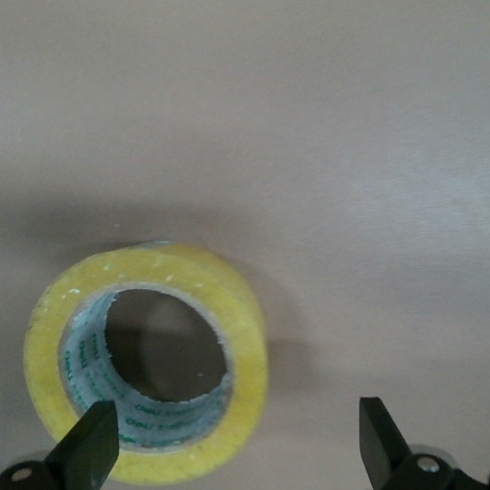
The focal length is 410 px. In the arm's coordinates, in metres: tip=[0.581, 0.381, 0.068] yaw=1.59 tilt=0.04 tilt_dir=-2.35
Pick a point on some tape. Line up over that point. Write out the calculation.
Tape: at (241, 351)
Where the gripper would land: (242, 387)
Error right in the image: about -0.001 m
Error up in the image: about 0.017 m
Image right, in the arm's axes = (cos(yaw), sin(yaw)) = (cos(1.59), sin(1.59)) = (-0.019, 1.000)
Image up, in the arm's axes = (-sin(yaw), cos(yaw)) = (-1.000, -0.019)
Move = error right * image right + error up * image up = -0.001 * (-0.019, 1.000) + 0.017 * (-1.000, -0.019) = (-0.017, -0.001) m
Goal = tip + move = (0.581, 0.381) + (-0.017, -0.001) = (0.564, 0.380) m
Distance to move = sqrt((-0.017)^2 + (-0.001)^2) = 0.017 m
Lined up before the move (within 0.02 m)? 0.017 < 0.02, so yes
